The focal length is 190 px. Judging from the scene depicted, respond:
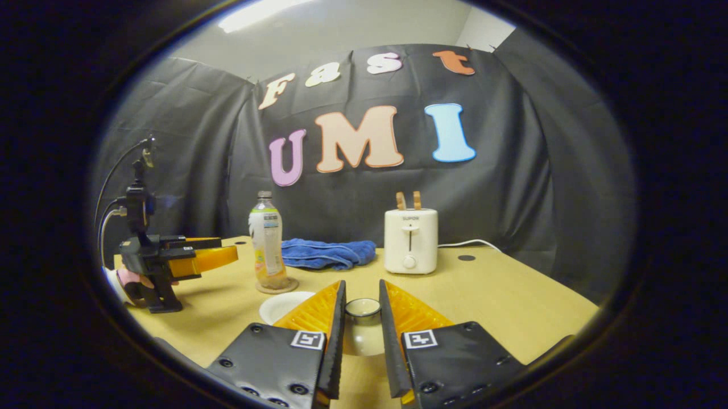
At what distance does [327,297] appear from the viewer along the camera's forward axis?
0.371 ft

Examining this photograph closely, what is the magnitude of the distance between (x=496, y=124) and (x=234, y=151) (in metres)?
1.429

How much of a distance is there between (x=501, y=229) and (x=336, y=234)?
0.676 m

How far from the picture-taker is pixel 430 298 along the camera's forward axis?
0.905 feet

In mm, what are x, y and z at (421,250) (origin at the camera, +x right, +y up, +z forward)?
(127, -106, 389)

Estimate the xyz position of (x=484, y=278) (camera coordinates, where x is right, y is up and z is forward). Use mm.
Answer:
(265, -176, 314)

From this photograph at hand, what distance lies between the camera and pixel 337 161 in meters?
0.760

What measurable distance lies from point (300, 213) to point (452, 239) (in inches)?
26.84

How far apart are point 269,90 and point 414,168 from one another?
1.221m

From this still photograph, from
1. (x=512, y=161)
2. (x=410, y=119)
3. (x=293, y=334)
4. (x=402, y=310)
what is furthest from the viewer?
(x=410, y=119)

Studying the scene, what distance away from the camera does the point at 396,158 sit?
700 mm

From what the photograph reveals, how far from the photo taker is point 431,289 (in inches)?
12.22

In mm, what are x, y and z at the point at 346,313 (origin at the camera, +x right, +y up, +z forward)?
(-13, -82, 106)

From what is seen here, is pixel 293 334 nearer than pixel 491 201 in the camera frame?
Yes

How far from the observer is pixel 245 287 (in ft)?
0.953

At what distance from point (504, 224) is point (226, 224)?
4.732 feet

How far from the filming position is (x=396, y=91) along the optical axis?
686 mm

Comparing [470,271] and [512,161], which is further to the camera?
[512,161]

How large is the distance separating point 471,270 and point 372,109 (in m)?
0.805

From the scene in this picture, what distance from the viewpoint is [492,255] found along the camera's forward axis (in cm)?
46.1

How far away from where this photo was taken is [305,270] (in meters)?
0.437

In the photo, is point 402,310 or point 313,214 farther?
point 313,214

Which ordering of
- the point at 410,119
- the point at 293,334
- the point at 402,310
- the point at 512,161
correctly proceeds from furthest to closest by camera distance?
the point at 410,119
the point at 512,161
the point at 402,310
the point at 293,334
